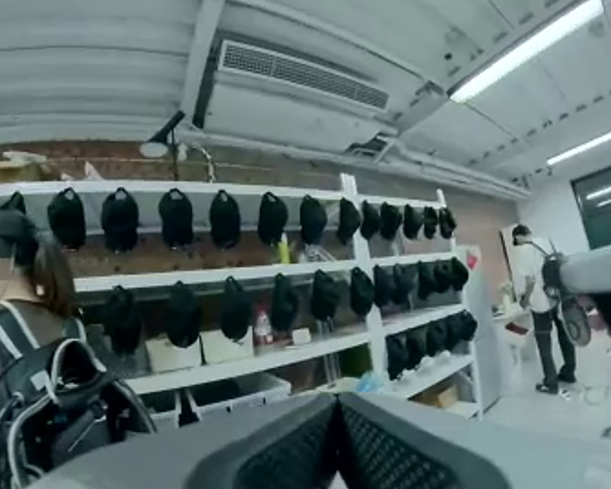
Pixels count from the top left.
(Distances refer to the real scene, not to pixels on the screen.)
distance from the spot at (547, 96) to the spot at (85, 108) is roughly 4.10 m
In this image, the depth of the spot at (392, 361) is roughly 1.42 m.
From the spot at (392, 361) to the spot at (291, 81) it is 1.76 m.
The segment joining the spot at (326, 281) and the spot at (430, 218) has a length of 1.02 m.
